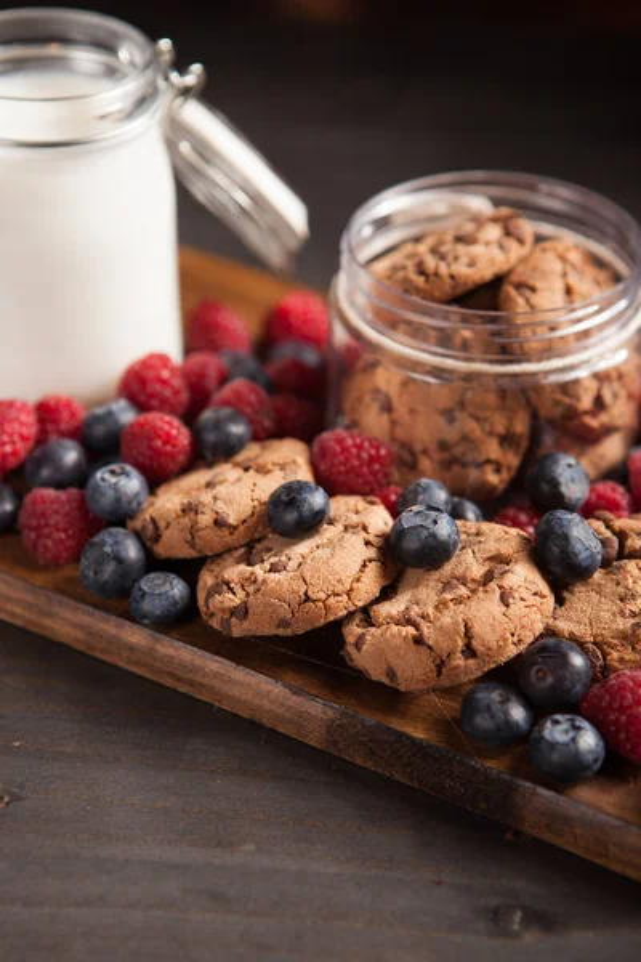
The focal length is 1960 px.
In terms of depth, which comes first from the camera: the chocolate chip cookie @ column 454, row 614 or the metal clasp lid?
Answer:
The chocolate chip cookie.
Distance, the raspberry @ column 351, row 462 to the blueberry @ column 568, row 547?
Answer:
Approx. 7.4 cm.
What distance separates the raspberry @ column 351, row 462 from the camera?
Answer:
Approx. 51.3 cm.
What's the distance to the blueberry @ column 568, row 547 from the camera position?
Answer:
Approx. 46.3 cm.
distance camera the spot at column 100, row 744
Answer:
Approx. 48.2 cm.
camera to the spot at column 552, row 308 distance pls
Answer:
Approx. 50.7 cm.
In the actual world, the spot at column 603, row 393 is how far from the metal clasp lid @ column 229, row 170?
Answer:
Approx. 13.4 cm.
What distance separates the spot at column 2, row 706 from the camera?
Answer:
Approx. 49.2 cm.
